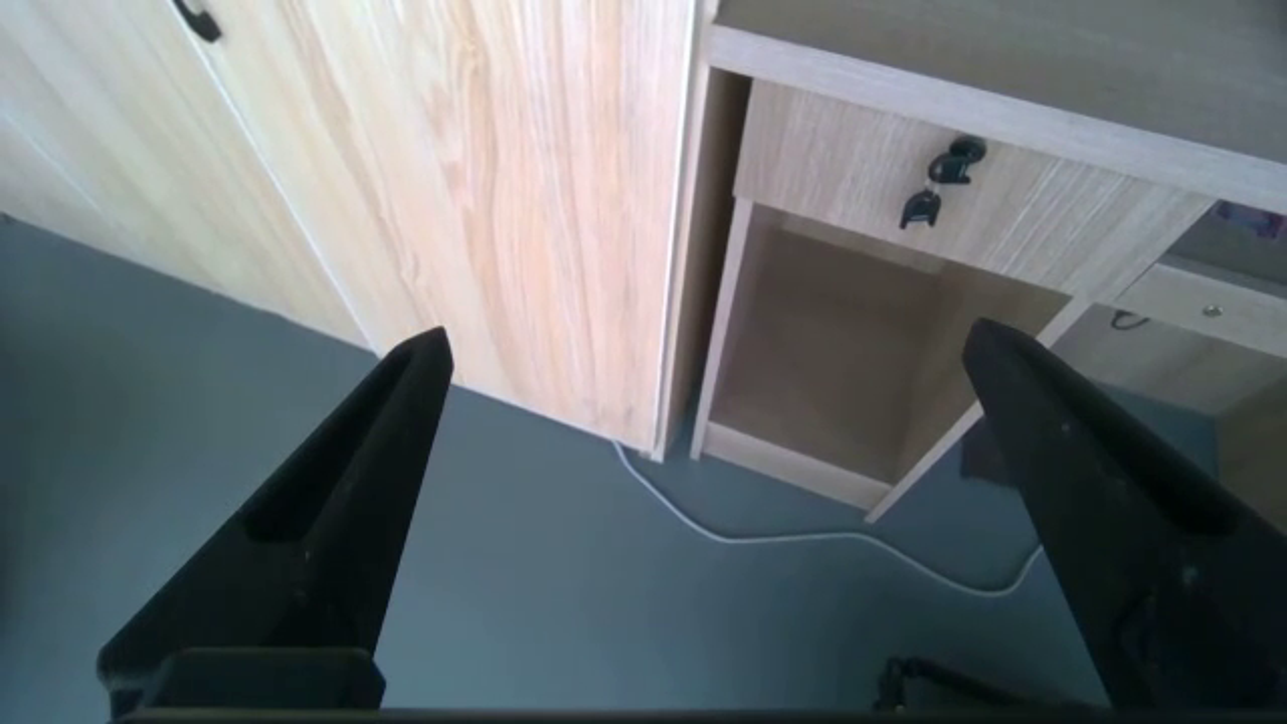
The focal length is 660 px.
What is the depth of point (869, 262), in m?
1.03
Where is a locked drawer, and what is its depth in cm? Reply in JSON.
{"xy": [1052, 222], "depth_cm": 42.6}
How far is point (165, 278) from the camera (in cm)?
107.6
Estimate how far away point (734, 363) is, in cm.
93.3
